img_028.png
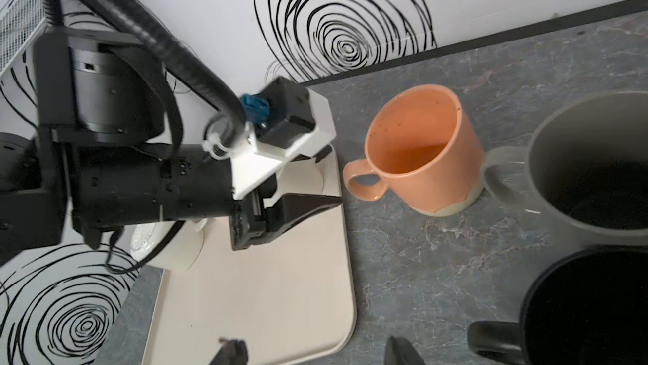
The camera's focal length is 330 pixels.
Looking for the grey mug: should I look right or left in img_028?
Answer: Right
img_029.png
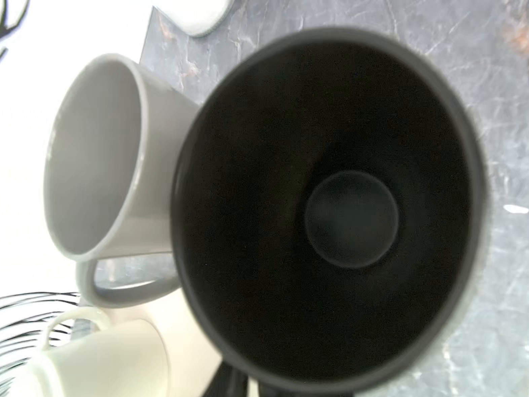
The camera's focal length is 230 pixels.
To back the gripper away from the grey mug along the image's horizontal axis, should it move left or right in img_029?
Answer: Right
